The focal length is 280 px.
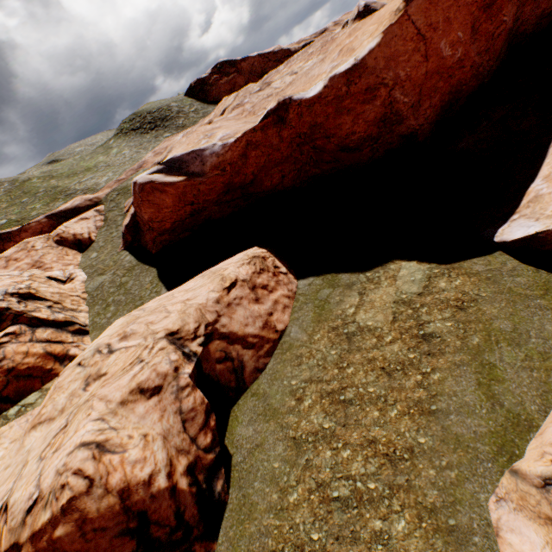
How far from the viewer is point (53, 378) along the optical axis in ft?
49.3

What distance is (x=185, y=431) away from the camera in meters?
9.49

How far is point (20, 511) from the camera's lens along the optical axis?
784 cm

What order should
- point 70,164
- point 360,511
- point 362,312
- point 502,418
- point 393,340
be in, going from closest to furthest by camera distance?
point 360,511, point 502,418, point 393,340, point 362,312, point 70,164

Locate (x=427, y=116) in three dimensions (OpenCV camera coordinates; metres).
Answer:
(10.75, -11.31, 19.61)

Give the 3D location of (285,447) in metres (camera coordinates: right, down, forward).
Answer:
(0.32, 6.10, 9.84)

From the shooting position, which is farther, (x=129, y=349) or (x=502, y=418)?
(x=129, y=349)

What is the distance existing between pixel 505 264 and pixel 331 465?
11354 millimetres

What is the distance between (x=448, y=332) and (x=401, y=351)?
6.60 feet

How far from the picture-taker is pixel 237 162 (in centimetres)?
1847

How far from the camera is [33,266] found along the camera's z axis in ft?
77.3

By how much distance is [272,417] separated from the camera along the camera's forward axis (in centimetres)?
1070

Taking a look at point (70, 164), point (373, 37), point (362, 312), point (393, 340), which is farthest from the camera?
point (70, 164)

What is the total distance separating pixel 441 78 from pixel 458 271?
14.1 metres

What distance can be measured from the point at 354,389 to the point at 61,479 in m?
9.63

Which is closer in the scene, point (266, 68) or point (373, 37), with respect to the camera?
point (373, 37)

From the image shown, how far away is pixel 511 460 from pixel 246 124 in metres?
22.8

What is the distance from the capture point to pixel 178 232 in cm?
2219

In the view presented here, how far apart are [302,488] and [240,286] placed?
8.61 meters

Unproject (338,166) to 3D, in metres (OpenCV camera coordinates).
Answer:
(4.78, -8.40, 21.09)

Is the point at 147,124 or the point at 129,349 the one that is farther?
the point at 147,124

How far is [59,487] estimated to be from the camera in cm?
768

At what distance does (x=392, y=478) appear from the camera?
8.47 m
